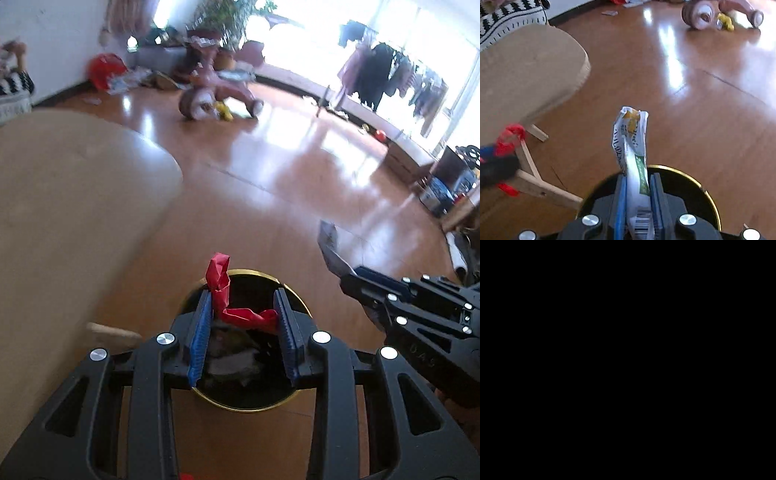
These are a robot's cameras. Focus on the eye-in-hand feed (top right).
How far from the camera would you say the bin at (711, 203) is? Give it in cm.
Approximately 29.4 centimeters
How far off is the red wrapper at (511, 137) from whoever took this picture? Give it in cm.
Approximately 15.4 centimeters
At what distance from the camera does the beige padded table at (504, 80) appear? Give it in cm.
Approximately 32.3 centimeters
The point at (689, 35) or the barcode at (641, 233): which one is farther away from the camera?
The point at (689, 35)
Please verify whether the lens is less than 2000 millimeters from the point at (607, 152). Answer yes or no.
Yes
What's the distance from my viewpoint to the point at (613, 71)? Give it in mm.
Approximately 1076 millimeters
